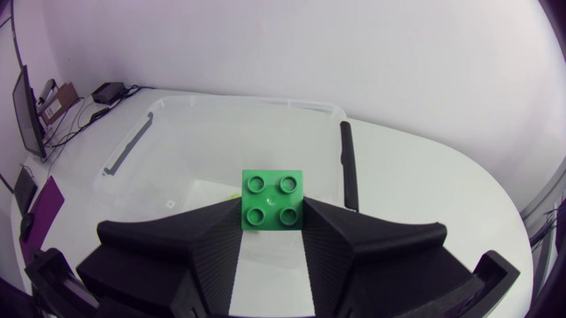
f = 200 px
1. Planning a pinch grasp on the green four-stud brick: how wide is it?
3.0 cm
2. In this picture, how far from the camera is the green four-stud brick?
9.7 cm
